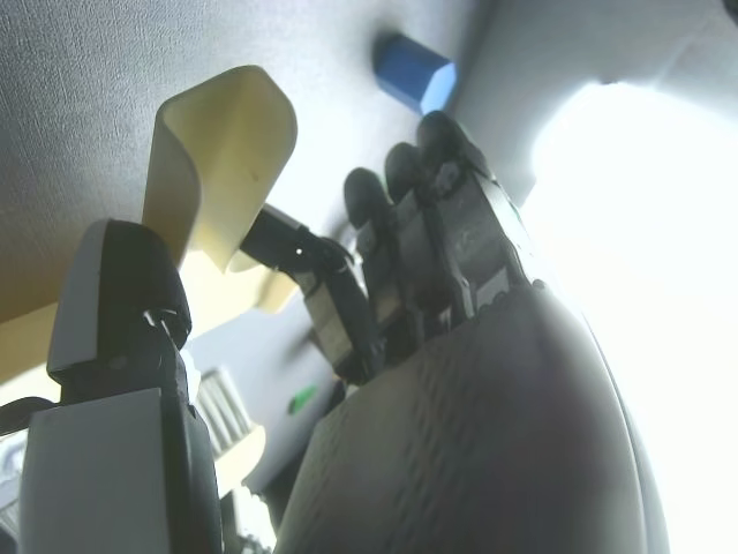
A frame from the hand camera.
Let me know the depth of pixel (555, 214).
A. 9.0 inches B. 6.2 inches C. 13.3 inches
C. 13.3 inches
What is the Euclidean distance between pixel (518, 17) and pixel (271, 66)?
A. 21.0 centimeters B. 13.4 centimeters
A. 21.0 centimeters
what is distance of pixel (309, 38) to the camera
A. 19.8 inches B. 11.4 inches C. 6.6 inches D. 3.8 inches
C. 6.6 inches
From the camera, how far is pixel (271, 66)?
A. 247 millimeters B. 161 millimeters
B. 161 millimeters
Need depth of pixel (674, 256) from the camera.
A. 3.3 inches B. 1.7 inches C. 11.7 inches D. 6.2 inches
C. 11.7 inches
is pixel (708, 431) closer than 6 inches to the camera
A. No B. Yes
A. No
